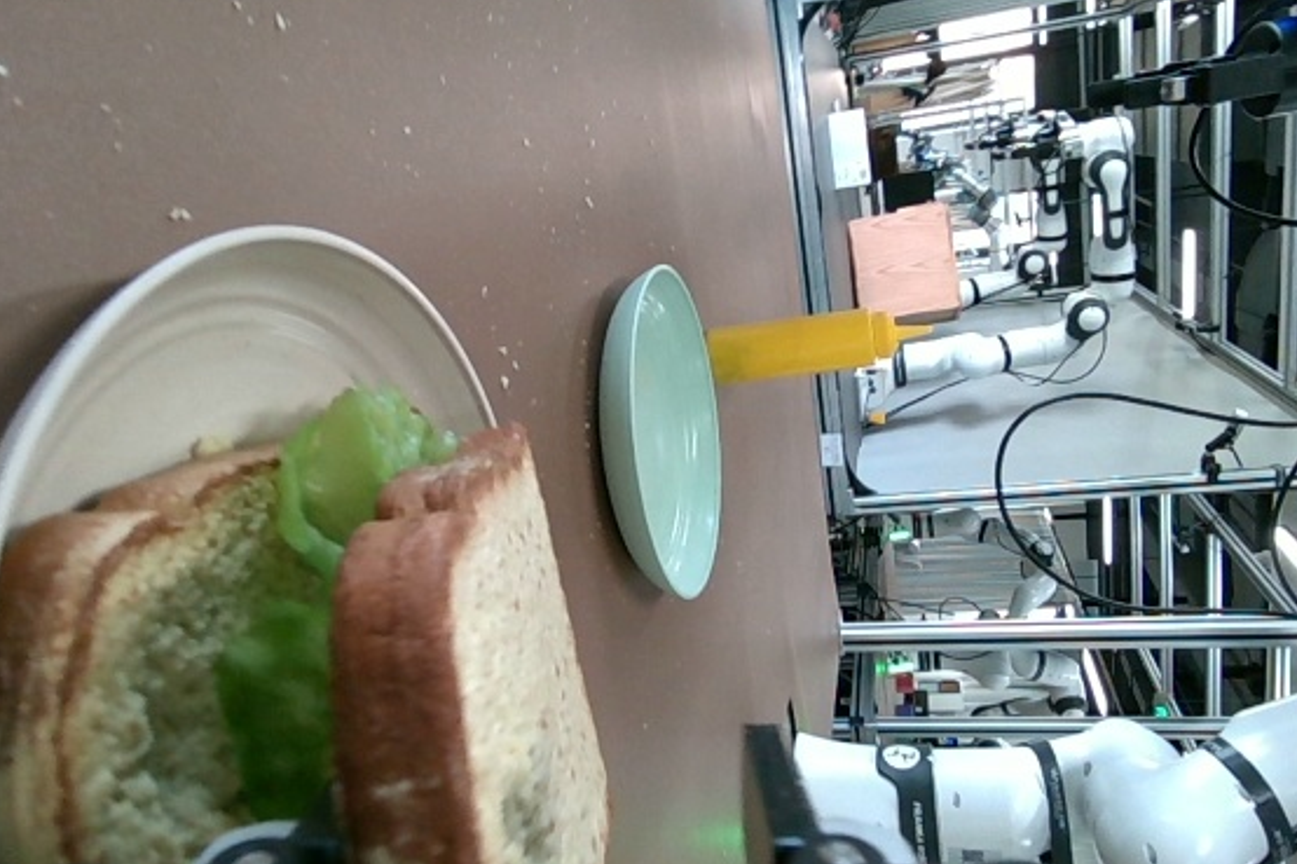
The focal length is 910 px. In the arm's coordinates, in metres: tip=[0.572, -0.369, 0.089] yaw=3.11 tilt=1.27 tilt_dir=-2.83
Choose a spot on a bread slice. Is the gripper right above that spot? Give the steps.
Bread slice: at (467, 743)
Spot straight below the gripper: (274, 758)
Error right in the image ≈ -0.056 m, ignoring height (the point only appears right of the landing spot because of the viewpoint)
Error up in the image ≈ 0.009 m
Image right, in the arm's axes = (cos(yaw), sin(yaw)) = (cos(3.11), sin(3.11)) = (-1.000, 0.032)
Image up, in the arm's axes = (-sin(yaw), cos(yaw)) = (-0.032, -1.000)
Move = error right × image right + error up × image up = -0.056 × (-1.000, 0.032) + 0.009 × (-0.032, -1.000) = (0.056, -0.011) m
Goal = tip + move = (0.572, -0.369) + (0.056, -0.011) = (0.628, -0.380) m
Distance to move = √(0.056² + (-0.011)²) = 0.057 m
Lined up (within 0.02 m)? 0.057 ≥ 0.02, so no
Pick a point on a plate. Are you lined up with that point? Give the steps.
Plate: at (659, 408)
Spot straight below the gripper: (274, 758)
Error right in the image ≈ 0.371 m
Error up in the image ≈ 0.167 m
Image right, in the arm's axes = (cos(yaw), sin(yaw)) = (cos(3.11), sin(3.11)) = (-1.000, 0.032)
Image up, in the arm's axes = (-sin(yaw), cos(yaw)) = (-0.032, -1.000)
Move = error right × image right + error up × image up = 0.371 × (-1.000, 0.032) + 0.167 × (-0.032, -1.000) = (-0.376, -0.155) m
Goal = tip + move = (0.572, -0.369) + (-0.376, -0.155) = (0.196, -0.524) m
Distance to move = √((-0.376)² + (-0.155)²) = 0.407 m
Lined up (within 0.02 m)? 0.407 ≥ 0.02, so no
